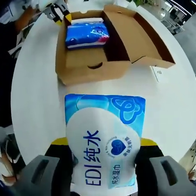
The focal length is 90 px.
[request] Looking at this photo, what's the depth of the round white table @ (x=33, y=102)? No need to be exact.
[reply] 22 cm
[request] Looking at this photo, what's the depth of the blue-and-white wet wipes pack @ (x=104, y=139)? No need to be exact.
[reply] 7 cm
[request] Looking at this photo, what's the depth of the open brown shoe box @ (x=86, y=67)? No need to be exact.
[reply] 16 cm
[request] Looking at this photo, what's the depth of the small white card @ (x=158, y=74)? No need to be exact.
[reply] 28 cm
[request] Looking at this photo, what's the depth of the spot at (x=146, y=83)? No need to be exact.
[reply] 26 cm
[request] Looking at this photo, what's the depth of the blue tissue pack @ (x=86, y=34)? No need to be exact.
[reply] 21 cm
